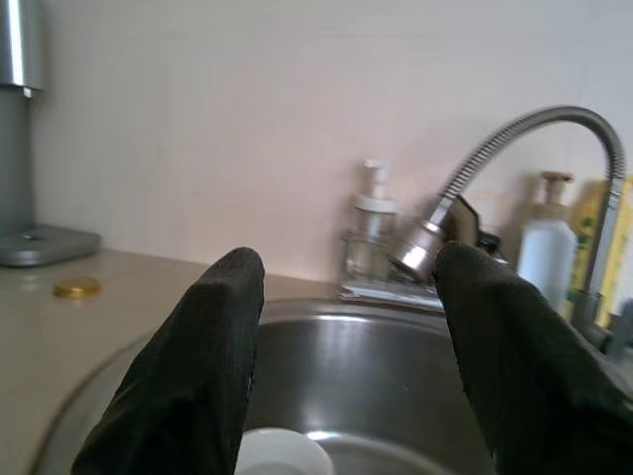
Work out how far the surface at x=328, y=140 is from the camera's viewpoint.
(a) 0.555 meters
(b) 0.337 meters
(a) 0.555 meters
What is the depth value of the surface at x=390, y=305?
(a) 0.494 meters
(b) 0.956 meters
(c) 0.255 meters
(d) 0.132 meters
(a) 0.494 meters
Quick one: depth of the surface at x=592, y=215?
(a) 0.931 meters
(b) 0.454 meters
(b) 0.454 meters
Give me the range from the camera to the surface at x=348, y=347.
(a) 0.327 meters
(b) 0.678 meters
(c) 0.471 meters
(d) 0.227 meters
(c) 0.471 meters
